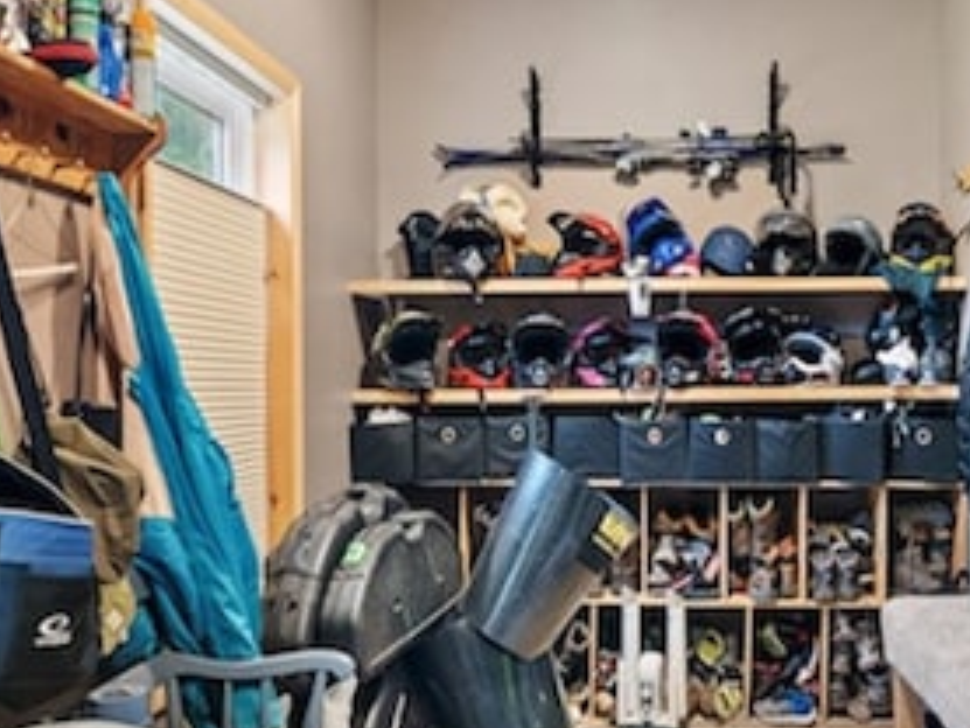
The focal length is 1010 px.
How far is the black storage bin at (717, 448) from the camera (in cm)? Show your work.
Edges: (721, 415), (721, 483)
Physical size ~ 24.7 cm
Size in pixels = 483 - 415 = 68 px
Depth = focal length * physical size / size in pixels = 1010 * 24.7 / 68 = 366.9 cm
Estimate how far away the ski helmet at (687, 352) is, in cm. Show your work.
Edges: (690, 310), (690, 384)
Physical size ~ 28.3 cm
Size in pixels = 384 - 310 = 74 px
Depth = focal length * physical size / size in pixels = 1010 * 28.3 / 74 = 386.3 cm
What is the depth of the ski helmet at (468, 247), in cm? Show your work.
Edges: (472, 200), (472, 285)
Physical size ~ 32.4 cm
Size in pixels = 285 - 200 = 85 px
Depth = focal length * physical size / size in pixels = 1010 * 32.4 / 85 = 385.0 cm
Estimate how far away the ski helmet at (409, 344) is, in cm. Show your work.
Edges: (409, 306), (410, 392)
Physical size ~ 32.7 cm
Size in pixels = sqrt((410 - 409)**2 + (392 - 306)**2) = 86 px
Depth = focal length * physical size / size in pixels = 1010 * 32.7 / 86 = 384.0 cm
